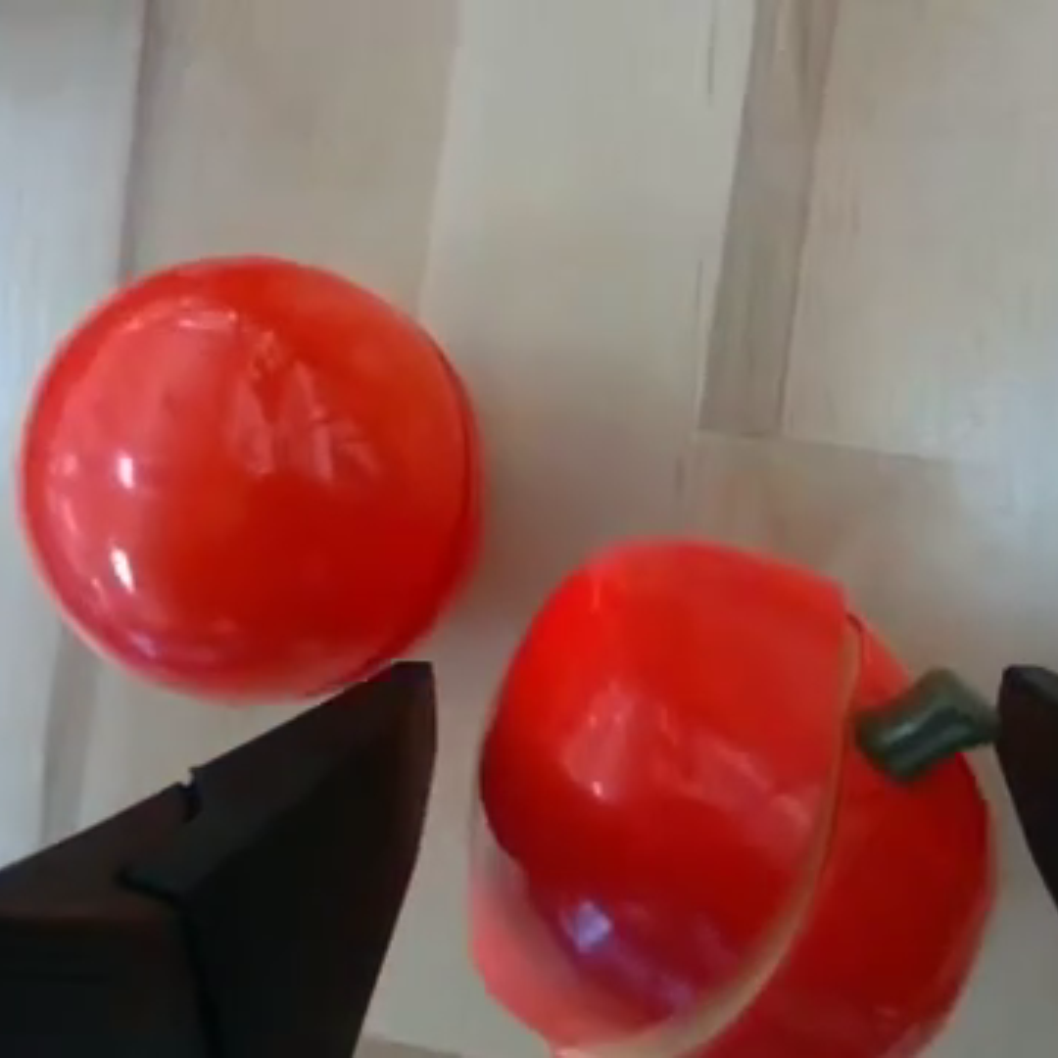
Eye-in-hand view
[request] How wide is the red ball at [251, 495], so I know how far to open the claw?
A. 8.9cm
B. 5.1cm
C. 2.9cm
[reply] B
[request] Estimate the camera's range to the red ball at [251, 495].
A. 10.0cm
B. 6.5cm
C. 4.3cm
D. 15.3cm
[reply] A
